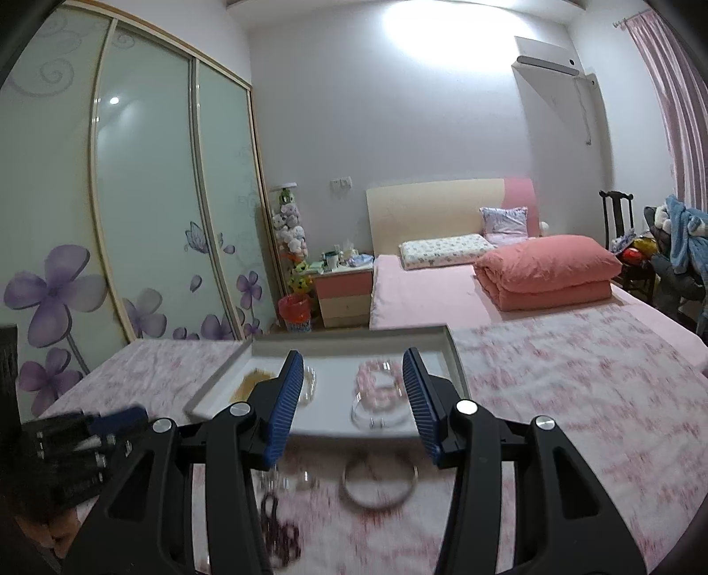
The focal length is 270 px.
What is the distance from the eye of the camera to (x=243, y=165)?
6.244ft

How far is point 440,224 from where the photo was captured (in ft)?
6.82

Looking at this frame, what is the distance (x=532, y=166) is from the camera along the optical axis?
186.2 centimetres

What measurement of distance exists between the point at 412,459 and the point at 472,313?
101.1 centimetres

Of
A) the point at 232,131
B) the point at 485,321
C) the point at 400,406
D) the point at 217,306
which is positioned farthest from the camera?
the point at 232,131

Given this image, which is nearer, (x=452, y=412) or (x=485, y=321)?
(x=452, y=412)

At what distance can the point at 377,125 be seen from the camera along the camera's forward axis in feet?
6.44

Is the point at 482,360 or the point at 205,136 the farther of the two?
the point at 205,136

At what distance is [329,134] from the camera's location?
203.1 centimetres

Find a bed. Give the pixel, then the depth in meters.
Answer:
(443, 292), 1.376 meters

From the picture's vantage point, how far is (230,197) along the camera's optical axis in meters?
1.72

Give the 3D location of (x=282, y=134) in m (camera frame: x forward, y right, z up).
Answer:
(2.066, -0.626, 1.335)

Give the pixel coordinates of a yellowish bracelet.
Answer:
(252, 381)

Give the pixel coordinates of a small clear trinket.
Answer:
(288, 480)

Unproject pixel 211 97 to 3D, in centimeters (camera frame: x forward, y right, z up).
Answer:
(138.4, -100.8, 133.7)

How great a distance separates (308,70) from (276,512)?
8.970 ft

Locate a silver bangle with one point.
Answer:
[381,416]

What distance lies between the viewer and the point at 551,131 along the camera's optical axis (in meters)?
1.72

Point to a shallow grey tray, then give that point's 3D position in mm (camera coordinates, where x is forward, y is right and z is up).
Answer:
[456, 363], at (310, 125, -93)

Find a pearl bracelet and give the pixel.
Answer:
(310, 385)

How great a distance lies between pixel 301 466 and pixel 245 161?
2.25 m

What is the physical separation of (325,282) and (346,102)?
5.038 feet

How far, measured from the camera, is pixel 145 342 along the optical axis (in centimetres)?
55.5
